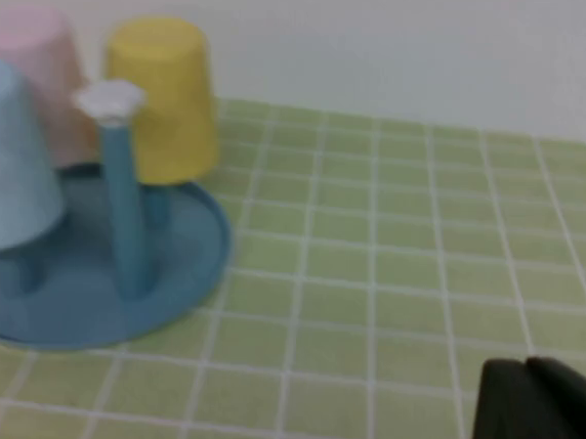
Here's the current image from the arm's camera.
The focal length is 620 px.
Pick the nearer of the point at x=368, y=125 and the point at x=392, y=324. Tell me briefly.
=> It looks like the point at x=392, y=324 is nearer.
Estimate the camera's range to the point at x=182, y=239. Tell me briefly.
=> It's about 43.9 centimetres away.
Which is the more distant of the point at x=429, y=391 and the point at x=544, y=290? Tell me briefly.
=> The point at x=544, y=290 is the farther one.
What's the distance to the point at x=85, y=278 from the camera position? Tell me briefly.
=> Looks like 40.2 centimetres.
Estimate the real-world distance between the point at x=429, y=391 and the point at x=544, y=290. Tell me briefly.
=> ~13.1 centimetres
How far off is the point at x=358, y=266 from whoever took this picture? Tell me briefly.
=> Estimated at 43.8 centimetres.
